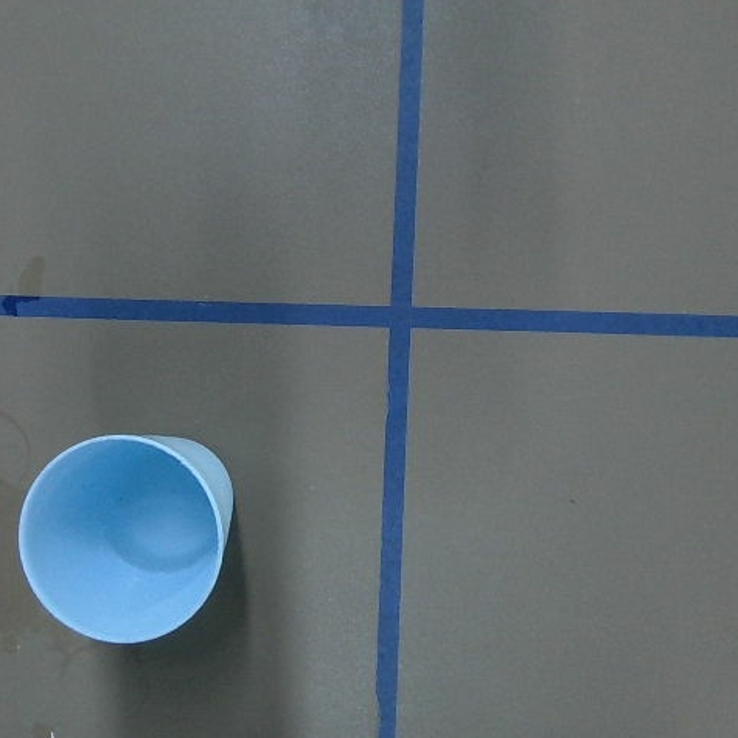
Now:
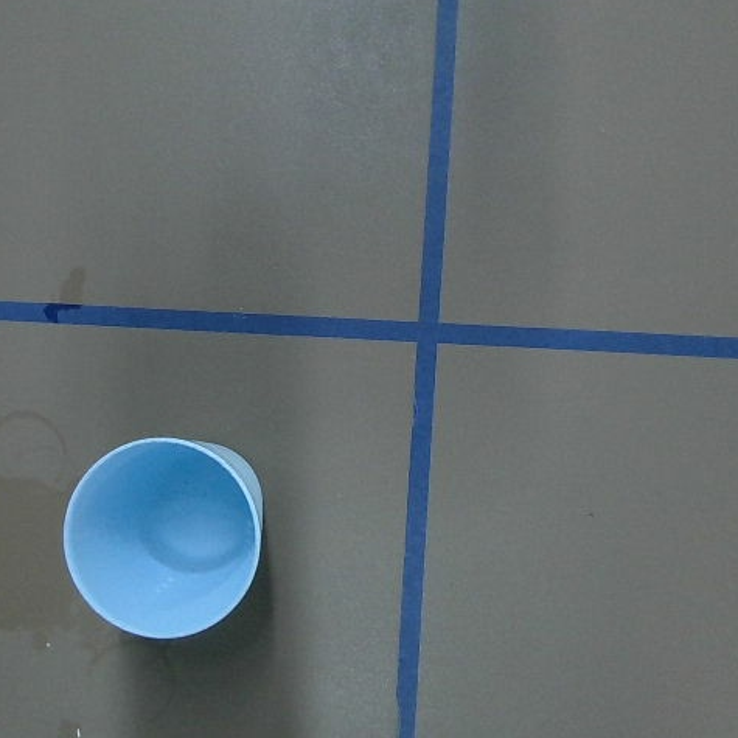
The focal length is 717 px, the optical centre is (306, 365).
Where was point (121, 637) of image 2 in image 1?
[89, 640]
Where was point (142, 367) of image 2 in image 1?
[105, 360]
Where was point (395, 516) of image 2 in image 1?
[371, 508]
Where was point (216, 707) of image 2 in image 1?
[192, 708]
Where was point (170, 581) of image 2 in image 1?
[137, 581]
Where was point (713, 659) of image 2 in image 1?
[701, 648]
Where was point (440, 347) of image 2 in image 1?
[414, 332]
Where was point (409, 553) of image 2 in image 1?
[386, 546]
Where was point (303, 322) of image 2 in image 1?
[271, 309]
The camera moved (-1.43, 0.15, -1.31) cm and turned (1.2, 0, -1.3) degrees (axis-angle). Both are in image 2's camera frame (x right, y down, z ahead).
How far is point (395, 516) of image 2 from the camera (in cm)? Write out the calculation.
In image 1: (371, 508)
Lens distortion: small
With the camera's turn undone = (371, 508) rotated by (-1.2, 0, 1.3) degrees = (368, 525)
Disparity in x = 368 - 395 = -27 px
Pixels from centre = 368 - 306 = 62 px
Depth = (focal length × move right - pixels from centre × move ahead) / disparity = (717 × (-1.43) - 62 × (-1.31)) / (-27) = (-1025.31 - (-81.22)) / (-27) = -944.09 / (-27) = 35.0 cm
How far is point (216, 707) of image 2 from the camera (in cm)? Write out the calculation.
In image 1: (192, 708)
Lens distortion: small
With the camera's turn undone = (192, 708) rotated by (-1.2, 0, 1.3) degrees = (183, 724)
Disparity in x = 183 - 216 = -33 px
Pixels from centre = 183 - 306 = -123 px
Depth = (focal length × move right - pixels from centre × move ahead) / disparity = (717 × (-1.43) - (-123) × (-1.31)) / (-33) = (-1025.31 - 161.13) / (-33) = -1186.44 / (-33) = 36.0 cm
